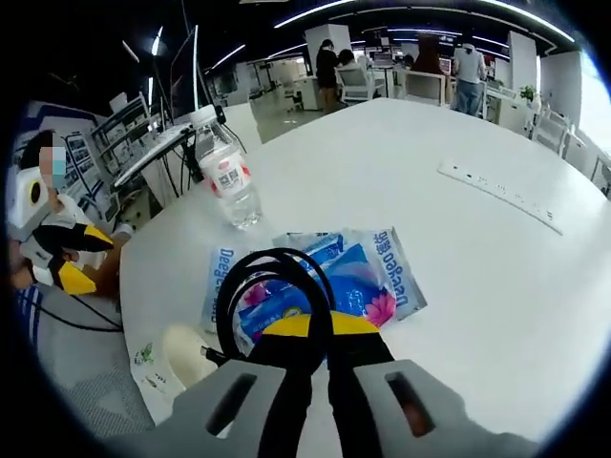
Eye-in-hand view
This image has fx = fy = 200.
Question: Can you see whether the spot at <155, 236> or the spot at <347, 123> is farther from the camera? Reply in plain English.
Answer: The spot at <347, 123> is further.

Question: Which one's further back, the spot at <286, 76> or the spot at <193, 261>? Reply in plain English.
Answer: The spot at <286, 76> is deeper.

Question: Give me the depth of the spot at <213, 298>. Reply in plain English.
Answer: Its depth is about 7.2 inches.

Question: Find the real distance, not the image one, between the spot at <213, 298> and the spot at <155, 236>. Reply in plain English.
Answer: My estimate is 10.6 inches.

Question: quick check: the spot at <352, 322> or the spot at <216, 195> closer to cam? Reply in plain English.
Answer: The spot at <352, 322>, by the look of it.

